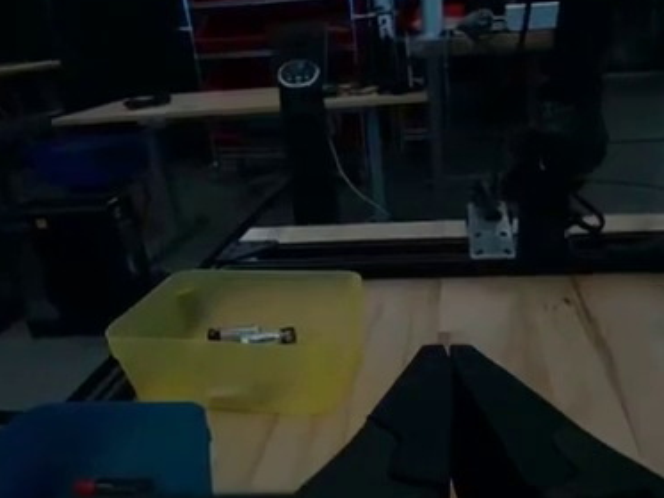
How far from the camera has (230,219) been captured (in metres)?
3.529

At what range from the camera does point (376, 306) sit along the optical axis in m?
0.595

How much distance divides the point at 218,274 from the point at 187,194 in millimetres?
3327

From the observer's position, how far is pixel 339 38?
3.516 metres

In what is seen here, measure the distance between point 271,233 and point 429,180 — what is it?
8.708ft

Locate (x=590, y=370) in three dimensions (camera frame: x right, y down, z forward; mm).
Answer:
(209, 99, 444)

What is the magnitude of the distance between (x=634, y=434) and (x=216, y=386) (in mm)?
312

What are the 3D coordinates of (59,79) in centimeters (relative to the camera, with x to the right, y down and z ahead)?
(-171.2, -107.7, 390.5)

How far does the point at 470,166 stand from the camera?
130.83 inches

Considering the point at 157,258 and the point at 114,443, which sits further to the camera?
the point at 157,258

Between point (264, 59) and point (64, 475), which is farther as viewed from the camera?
point (264, 59)

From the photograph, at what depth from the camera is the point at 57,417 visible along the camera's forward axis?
37.8 centimetres

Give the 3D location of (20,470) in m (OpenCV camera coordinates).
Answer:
(-0.186, 0.134, 0.364)

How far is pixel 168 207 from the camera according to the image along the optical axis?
3.346 metres

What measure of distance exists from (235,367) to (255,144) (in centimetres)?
350.9

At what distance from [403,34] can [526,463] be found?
2.737 meters

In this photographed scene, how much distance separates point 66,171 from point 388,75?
180.1 centimetres

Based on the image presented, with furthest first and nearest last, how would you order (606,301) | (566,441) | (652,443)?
(606,301)
(652,443)
(566,441)

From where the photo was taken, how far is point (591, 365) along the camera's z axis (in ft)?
1.480

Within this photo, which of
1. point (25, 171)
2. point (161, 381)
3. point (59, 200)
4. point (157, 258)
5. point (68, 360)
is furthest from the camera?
point (25, 171)

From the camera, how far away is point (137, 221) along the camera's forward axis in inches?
102.95

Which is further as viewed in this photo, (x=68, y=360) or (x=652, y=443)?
(x=68, y=360)

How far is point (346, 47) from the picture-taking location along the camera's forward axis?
3.492 meters
